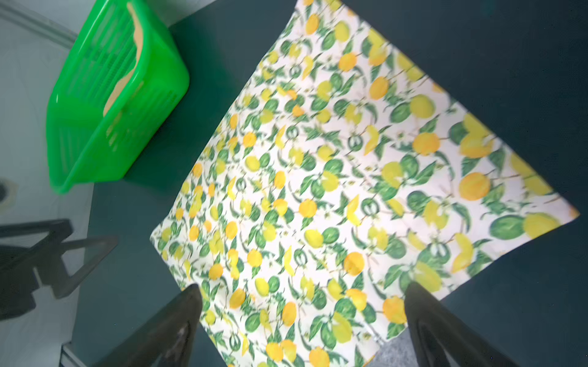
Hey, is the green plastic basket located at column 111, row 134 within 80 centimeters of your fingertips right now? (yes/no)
yes
